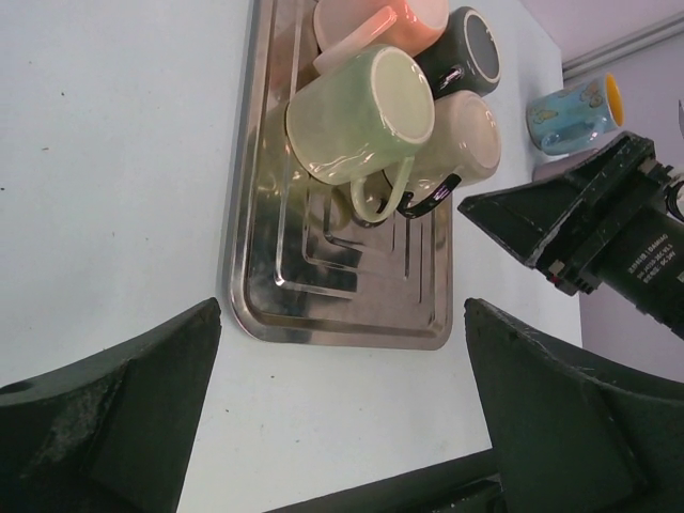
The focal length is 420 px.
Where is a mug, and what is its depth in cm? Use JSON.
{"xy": [571, 117], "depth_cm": 61.7}
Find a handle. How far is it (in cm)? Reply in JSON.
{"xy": [376, 26], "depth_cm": 32.0}
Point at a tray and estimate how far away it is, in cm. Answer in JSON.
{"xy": [322, 277], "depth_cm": 34.2}
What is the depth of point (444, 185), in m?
0.364
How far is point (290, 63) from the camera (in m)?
0.345
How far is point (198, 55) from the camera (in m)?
0.290
